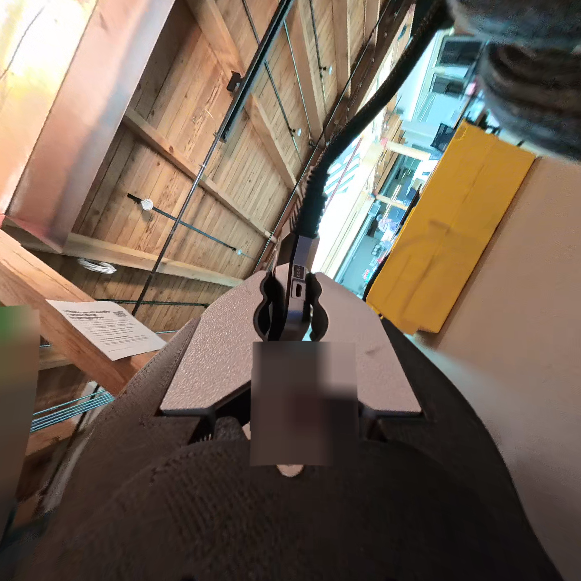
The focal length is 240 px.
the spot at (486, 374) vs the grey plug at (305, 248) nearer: grey plug at (305, 248)
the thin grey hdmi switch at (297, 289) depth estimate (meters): 0.118
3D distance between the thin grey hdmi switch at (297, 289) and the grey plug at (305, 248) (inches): 0.8
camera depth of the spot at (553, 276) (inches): 6.9
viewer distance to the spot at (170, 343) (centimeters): 8.3
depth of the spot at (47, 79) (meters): 1.365
